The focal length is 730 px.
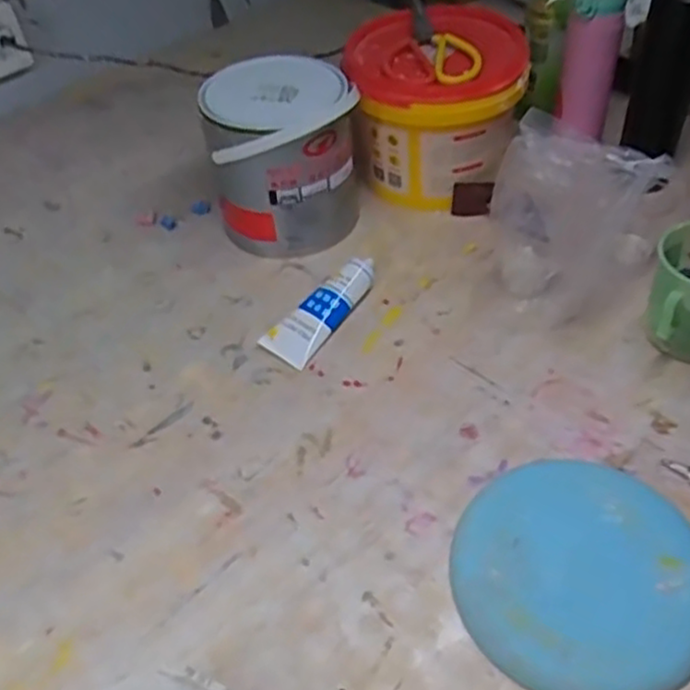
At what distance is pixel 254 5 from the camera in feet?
4.38

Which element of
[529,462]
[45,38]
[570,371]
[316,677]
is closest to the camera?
[316,677]

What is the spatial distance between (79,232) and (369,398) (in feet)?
1.44

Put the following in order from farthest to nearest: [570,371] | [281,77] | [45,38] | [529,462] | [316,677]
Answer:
[45,38]
[281,77]
[570,371]
[529,462]
[316,677]

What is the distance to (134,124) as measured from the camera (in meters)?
1.09

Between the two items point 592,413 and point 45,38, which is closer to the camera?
point 592,413

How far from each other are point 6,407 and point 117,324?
5.26 inches

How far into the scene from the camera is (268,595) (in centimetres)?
55.7

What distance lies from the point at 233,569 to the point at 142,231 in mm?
464

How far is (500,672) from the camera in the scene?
50.7 centimetres

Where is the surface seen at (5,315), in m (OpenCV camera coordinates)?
(-0.363, -0.033, 0.804)

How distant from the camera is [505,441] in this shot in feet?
2.09

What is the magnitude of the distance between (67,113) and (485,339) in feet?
2.64

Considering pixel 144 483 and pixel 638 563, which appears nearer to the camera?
pixel 638 563

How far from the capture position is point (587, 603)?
0.52 m

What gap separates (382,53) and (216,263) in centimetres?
30.6

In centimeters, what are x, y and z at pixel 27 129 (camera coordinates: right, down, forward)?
(-47.5, -32.3, 110.9)

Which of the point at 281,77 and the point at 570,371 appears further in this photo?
the point at 281,77

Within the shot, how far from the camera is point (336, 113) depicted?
2.423 feet

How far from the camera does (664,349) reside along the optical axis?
695 millimetres

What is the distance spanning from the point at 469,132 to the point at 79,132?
609 mm

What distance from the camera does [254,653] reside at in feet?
1.73

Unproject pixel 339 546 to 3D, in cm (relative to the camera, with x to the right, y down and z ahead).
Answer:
(-0.4, 15.7, 58.0)
